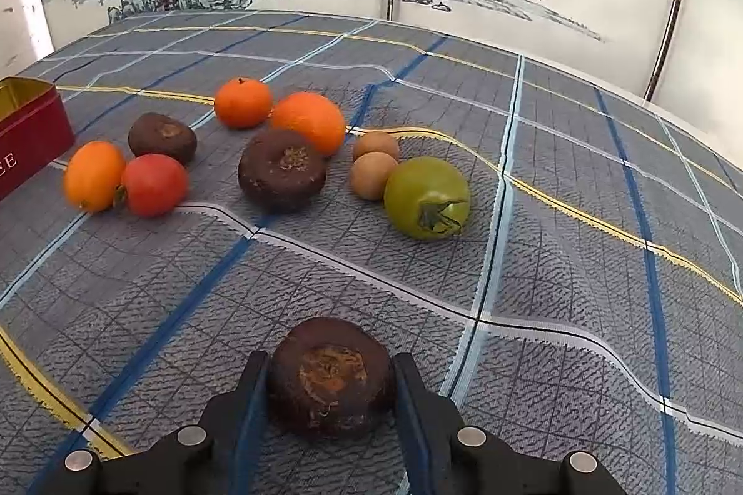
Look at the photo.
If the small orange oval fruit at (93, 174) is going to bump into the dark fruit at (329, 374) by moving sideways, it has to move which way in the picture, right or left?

right

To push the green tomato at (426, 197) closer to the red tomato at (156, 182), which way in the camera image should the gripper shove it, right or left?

left

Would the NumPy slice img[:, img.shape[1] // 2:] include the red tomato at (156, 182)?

no

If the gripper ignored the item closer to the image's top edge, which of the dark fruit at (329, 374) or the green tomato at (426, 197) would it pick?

the dark fruit

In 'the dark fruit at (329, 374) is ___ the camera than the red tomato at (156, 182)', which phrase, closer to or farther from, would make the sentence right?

closer to

